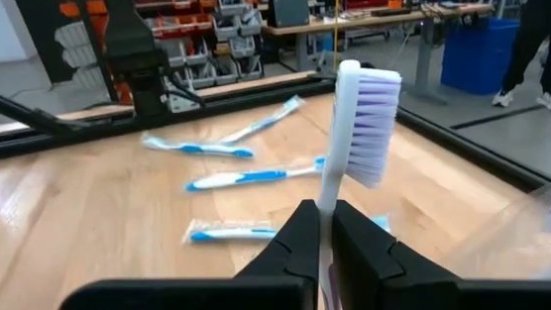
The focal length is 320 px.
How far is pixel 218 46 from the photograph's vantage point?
2.117m

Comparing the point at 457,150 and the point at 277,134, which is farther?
the point at 277,134

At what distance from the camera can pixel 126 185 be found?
1.328 ft

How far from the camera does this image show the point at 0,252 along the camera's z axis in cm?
31.8

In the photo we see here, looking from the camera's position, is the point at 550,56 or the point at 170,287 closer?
the point at 170,287

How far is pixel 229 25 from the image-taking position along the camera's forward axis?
6.621 ft

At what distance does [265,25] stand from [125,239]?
2061mm

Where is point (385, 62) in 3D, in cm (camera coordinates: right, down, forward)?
(129.9, -108.2, 367.8)

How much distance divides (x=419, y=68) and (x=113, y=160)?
115.19 inches

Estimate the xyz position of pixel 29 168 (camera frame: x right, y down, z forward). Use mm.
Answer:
(-349, 20, 467)

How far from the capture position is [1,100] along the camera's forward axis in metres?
0.482

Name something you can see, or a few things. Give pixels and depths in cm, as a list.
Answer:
- toothbrush (355, 127): 9.0 cm

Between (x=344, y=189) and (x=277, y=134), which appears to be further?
(x=277, y=134)

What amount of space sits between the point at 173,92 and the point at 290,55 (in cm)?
367.6

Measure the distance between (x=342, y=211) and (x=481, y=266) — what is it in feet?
0.716

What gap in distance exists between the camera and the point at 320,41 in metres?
3.743

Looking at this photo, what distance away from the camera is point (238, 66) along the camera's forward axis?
217.5 centimetres

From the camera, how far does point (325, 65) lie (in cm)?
361.8
